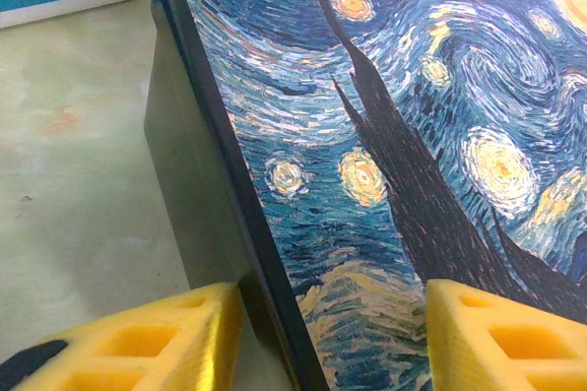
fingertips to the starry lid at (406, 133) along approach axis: 3.3 centimeters.
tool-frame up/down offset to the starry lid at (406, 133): Up by 2.2 centimeters.
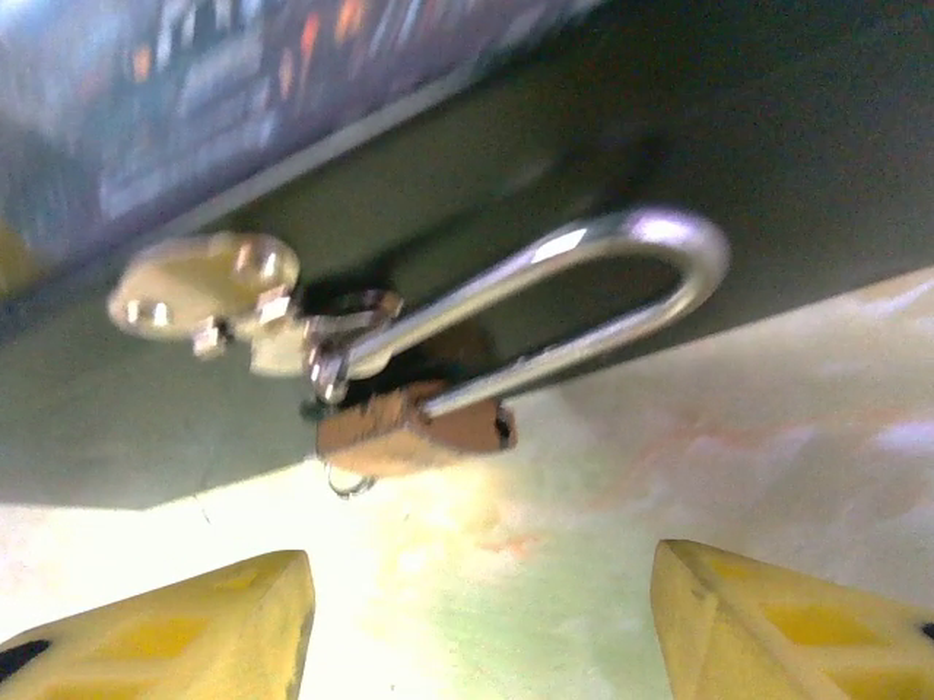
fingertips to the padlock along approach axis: 1.1 centimeters.
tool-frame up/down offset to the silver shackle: Up by 4.8 centimeters.
